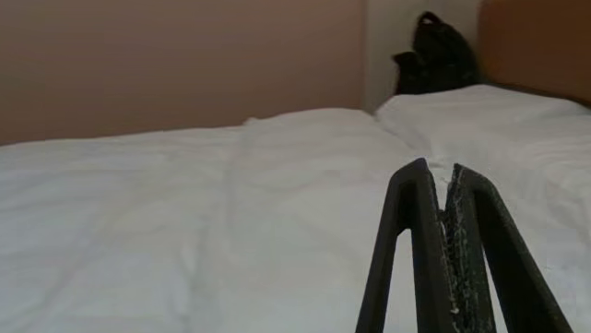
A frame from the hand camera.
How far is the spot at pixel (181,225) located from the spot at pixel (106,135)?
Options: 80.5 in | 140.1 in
80.5 in
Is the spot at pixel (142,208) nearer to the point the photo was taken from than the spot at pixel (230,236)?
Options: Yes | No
No
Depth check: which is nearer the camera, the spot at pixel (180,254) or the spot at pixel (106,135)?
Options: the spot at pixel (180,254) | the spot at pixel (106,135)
the spot at pixel (180,254)
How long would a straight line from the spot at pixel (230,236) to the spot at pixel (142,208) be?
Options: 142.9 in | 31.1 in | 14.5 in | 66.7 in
14.5 in
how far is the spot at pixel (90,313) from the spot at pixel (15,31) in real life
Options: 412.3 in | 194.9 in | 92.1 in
92.1 in
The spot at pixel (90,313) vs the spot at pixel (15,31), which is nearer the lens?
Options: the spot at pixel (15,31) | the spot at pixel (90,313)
the spot at pixel (90,313)
